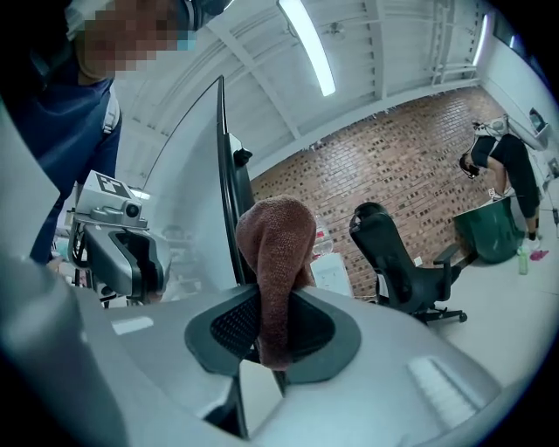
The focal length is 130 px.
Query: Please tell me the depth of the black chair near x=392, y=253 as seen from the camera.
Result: About 22.8in
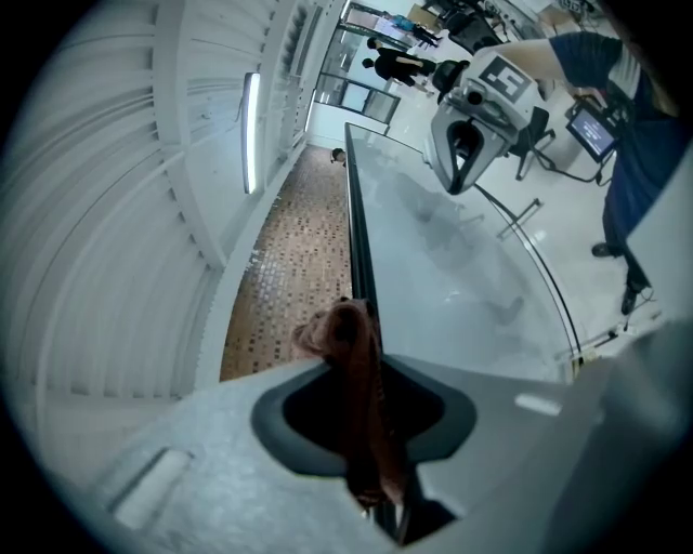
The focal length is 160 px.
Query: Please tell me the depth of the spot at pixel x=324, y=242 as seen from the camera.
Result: About 90.4in
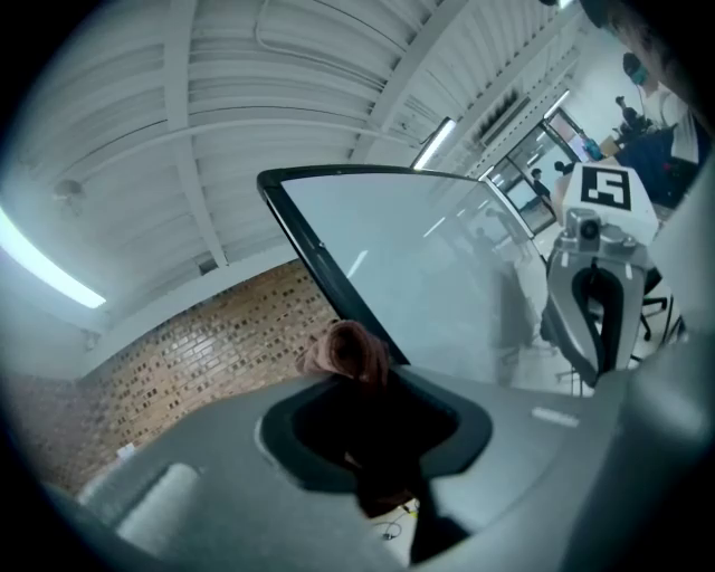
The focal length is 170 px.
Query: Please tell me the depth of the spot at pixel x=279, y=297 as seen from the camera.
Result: About 60.5in
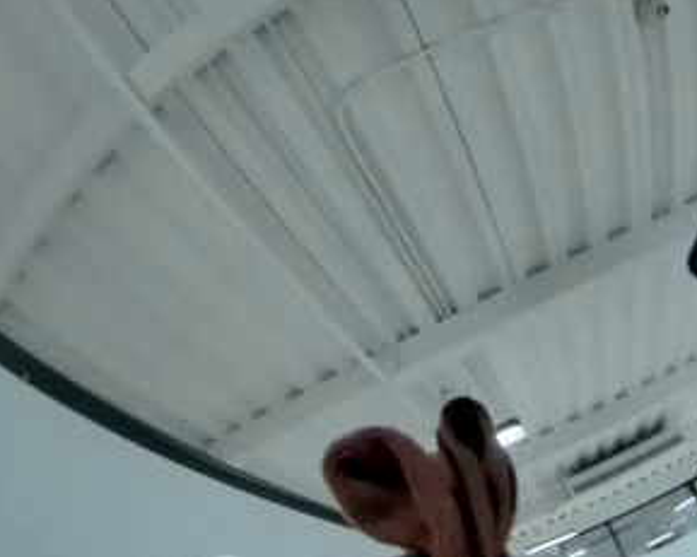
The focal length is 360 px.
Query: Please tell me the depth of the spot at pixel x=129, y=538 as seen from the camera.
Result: About 55.0in
